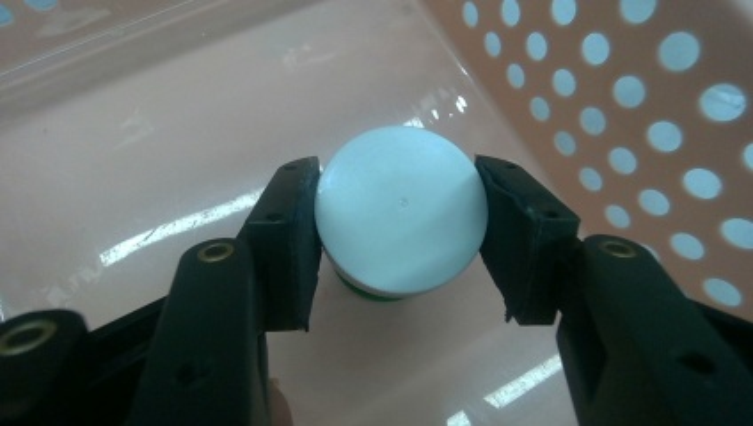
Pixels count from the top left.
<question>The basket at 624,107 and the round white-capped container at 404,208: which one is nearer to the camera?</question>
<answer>The round white-capped container sits closer.</answer>
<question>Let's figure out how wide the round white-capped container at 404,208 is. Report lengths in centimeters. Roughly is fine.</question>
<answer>Maybe 4 cm.</answer>
